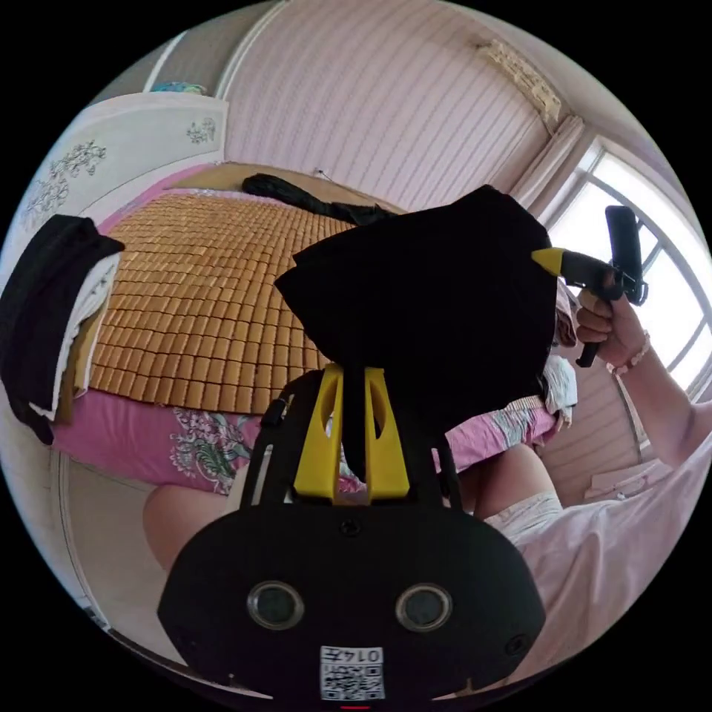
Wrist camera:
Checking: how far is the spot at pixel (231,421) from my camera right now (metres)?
0.303
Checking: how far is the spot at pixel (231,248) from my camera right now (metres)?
0.526
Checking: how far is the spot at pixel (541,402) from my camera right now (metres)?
0.847
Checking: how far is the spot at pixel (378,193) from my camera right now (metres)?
1.882
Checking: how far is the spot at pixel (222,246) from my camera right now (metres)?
0.513
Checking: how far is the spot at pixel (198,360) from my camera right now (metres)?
0.318
